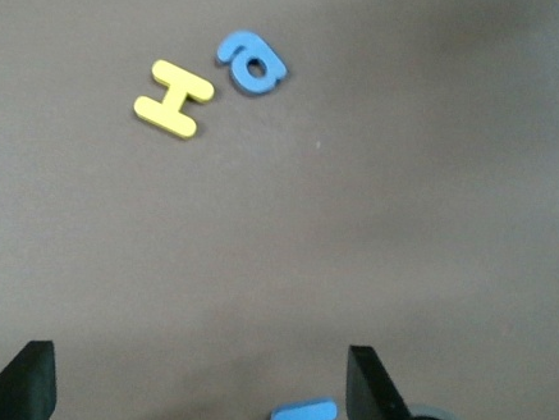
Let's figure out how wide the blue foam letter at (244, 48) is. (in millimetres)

I'd put it at 24 millimetres.

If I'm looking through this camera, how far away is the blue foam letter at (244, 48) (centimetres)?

It's roughly 24.9 centimetres from the lens.

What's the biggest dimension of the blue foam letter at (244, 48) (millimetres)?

I'd guess 34 millimetres.

